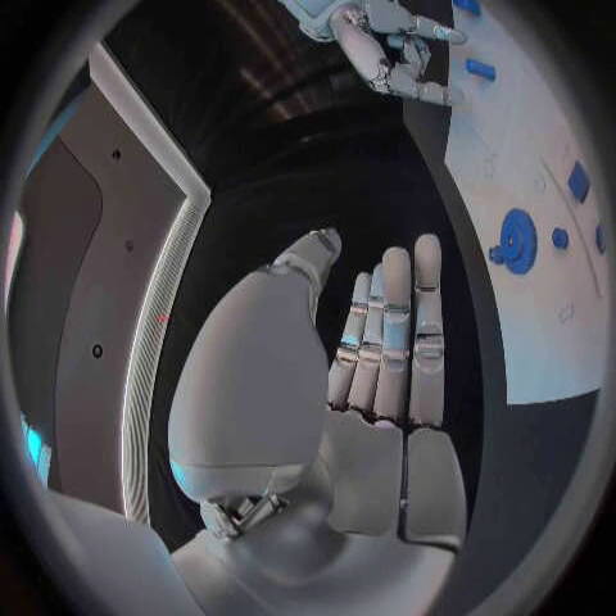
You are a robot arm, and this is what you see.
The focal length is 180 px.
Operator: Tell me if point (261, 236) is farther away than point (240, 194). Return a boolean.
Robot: False
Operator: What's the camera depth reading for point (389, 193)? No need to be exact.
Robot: 32 inches
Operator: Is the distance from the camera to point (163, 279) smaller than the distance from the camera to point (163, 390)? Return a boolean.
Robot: False
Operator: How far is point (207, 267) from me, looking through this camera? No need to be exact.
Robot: 49 inches
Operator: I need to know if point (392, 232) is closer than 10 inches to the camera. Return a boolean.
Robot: False
